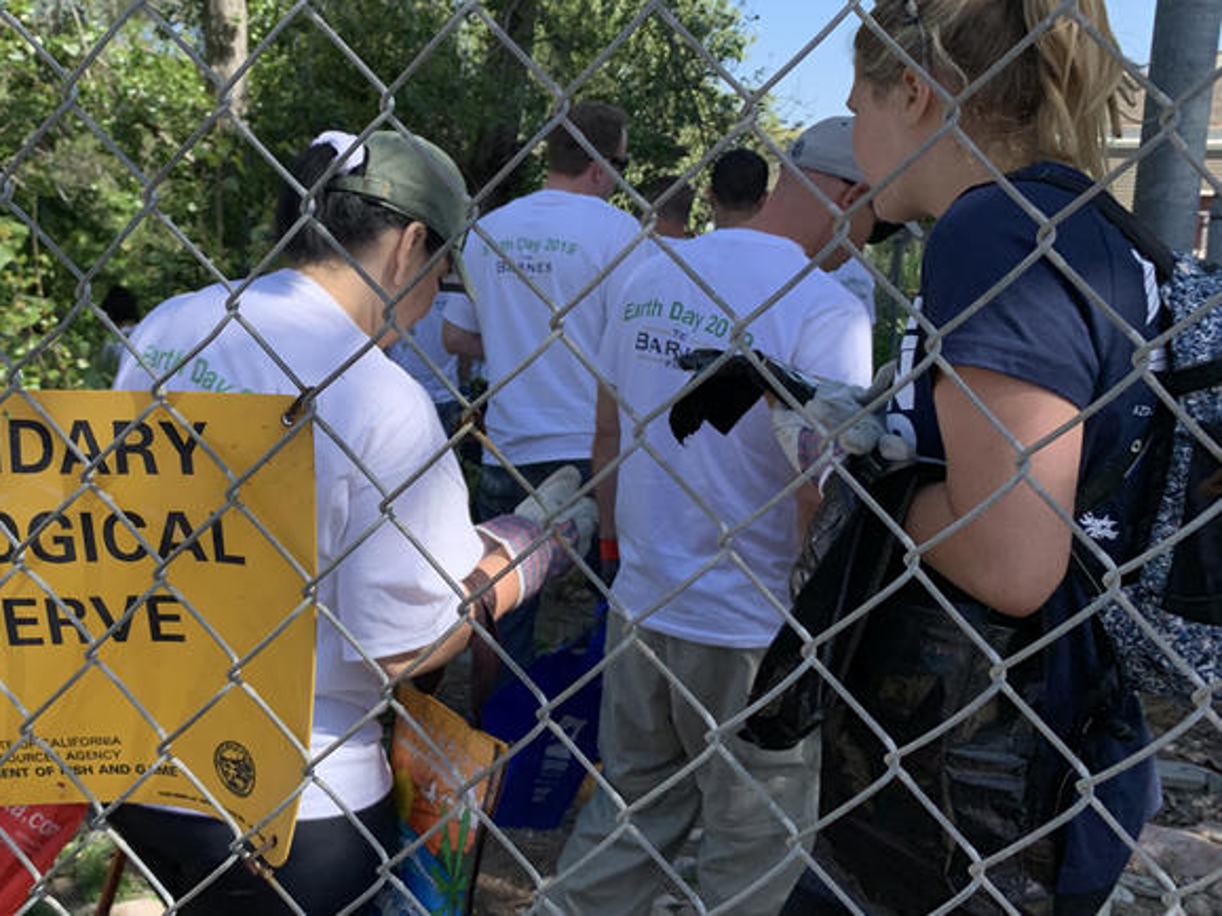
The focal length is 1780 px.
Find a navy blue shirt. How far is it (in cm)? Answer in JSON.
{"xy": [1075, 355], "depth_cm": 167.4}
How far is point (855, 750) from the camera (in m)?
1.898
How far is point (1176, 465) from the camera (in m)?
1.780
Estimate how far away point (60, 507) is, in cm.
179.8
